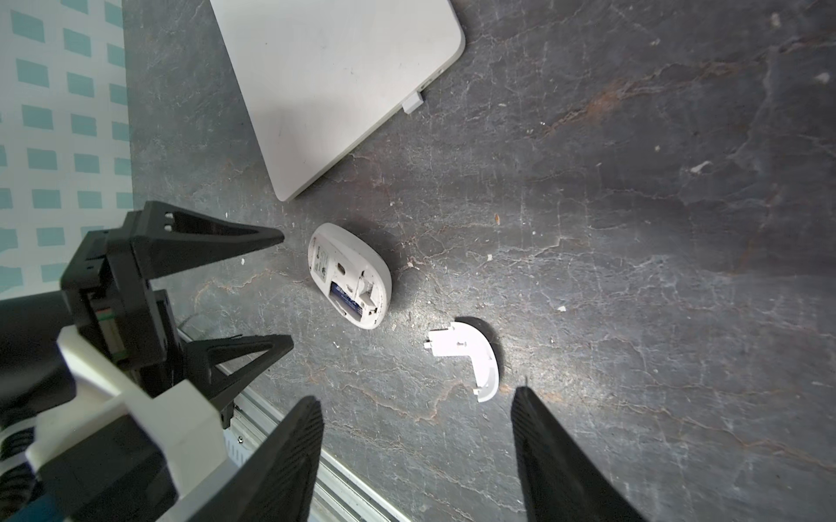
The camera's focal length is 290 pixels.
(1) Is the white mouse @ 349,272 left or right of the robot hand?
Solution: That's left.
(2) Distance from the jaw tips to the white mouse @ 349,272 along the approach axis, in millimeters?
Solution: The white mouse @ 349,272: 143 millimeters.
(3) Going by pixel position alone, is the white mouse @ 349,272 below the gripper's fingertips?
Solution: No.
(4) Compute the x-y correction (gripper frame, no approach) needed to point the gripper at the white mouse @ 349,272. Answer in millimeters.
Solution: Move the gripper 52 millimeters to the left and 32 millimeters down.
